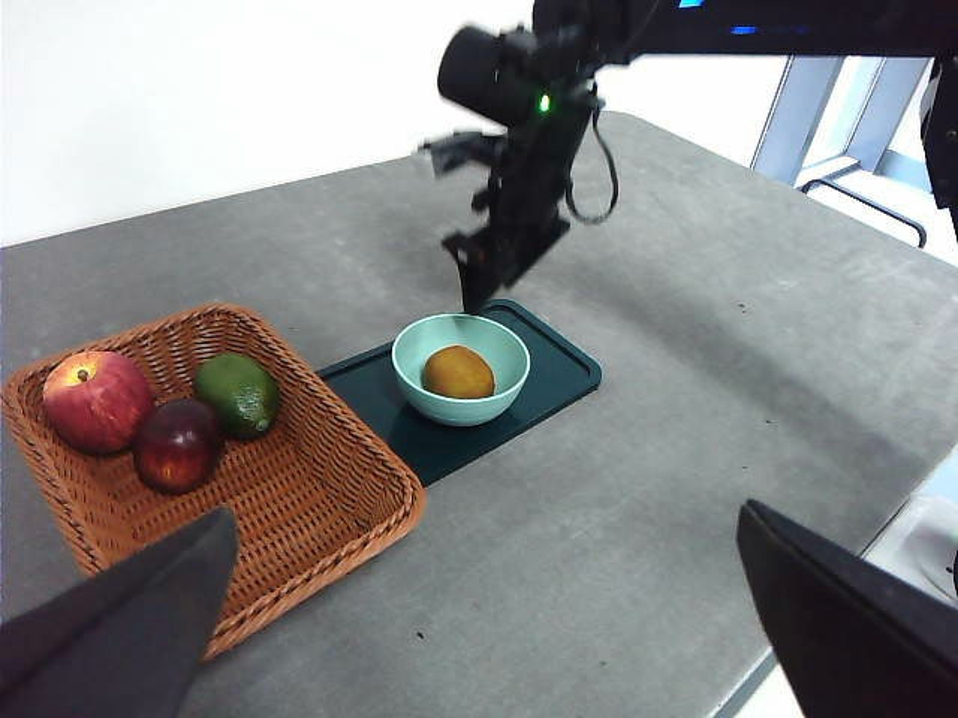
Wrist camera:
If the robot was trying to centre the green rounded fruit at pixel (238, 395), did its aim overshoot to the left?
No.
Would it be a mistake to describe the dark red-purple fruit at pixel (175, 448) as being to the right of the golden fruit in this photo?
Yes.
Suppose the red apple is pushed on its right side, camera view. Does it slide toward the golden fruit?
No.
